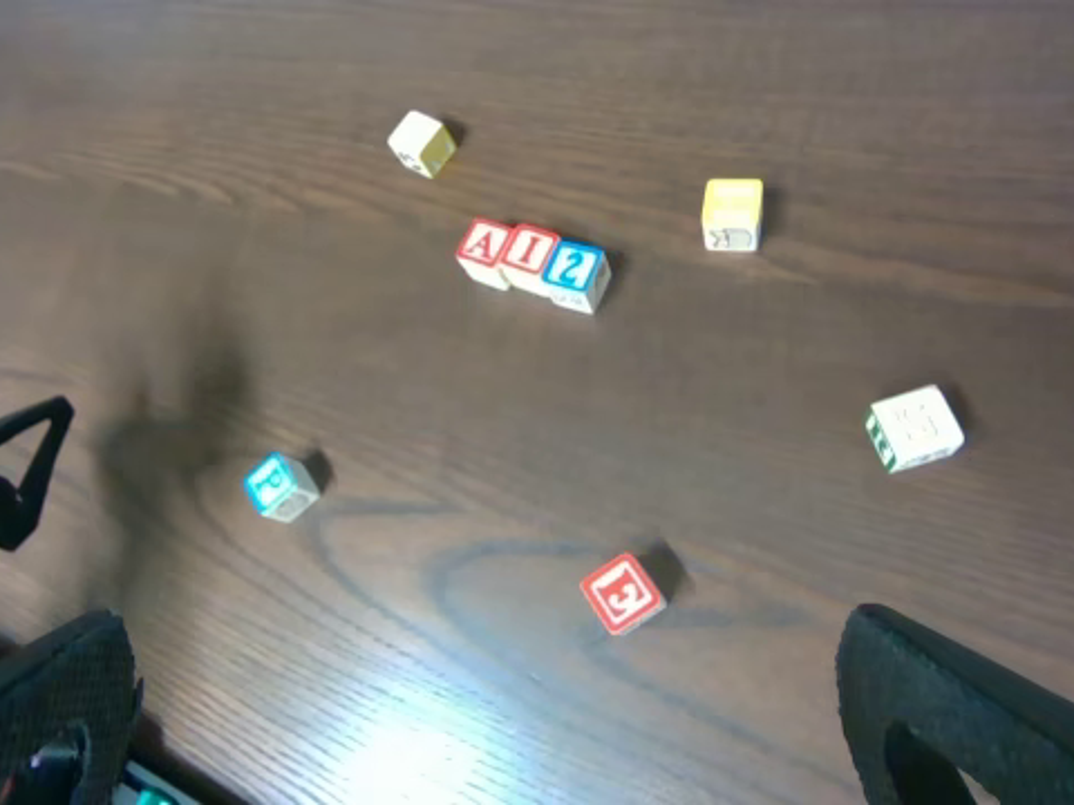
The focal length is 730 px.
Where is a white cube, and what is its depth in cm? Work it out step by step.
Pixel: (916, 434)
Opposite edges: (902, 394), (924, 461)
Size in the image = sqrt((924 - 902)**2 + (461 - 394)**2) = 71 px
Physical size ~ 3.3 cm
Depth = focal length * physical size / size in the image = 730 * 3.3 / 71 = 33.9 cm
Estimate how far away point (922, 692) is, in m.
0.076
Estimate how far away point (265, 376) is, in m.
0.524
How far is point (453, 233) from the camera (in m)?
0.507
